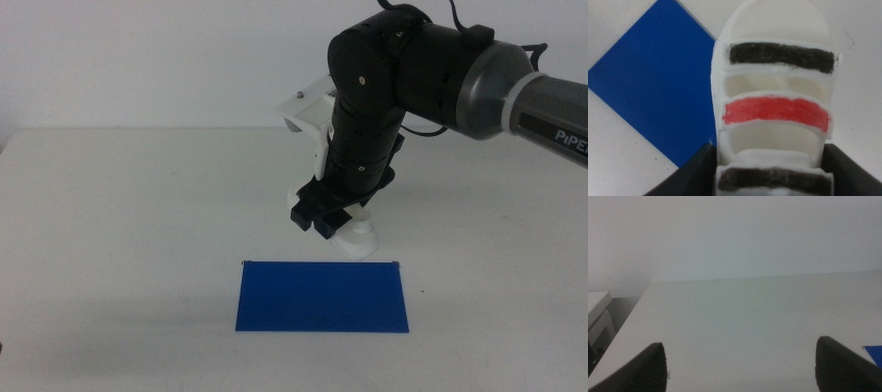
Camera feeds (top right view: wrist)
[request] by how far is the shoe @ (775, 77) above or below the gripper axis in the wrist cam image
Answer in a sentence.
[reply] In the wrist camera image, the vertical offset of the shoe @ (775, 77) from the gripper's pointing line is 4.6 centimeters up.
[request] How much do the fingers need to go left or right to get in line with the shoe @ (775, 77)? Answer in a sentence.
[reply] The sideways correction needed to align the end effector with the shoe @ (775, 77) is 0.2 centimeters to the right.
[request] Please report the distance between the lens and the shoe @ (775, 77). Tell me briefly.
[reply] The scene depth at the shoe @ (775, 77) is 8.9 centimeters.
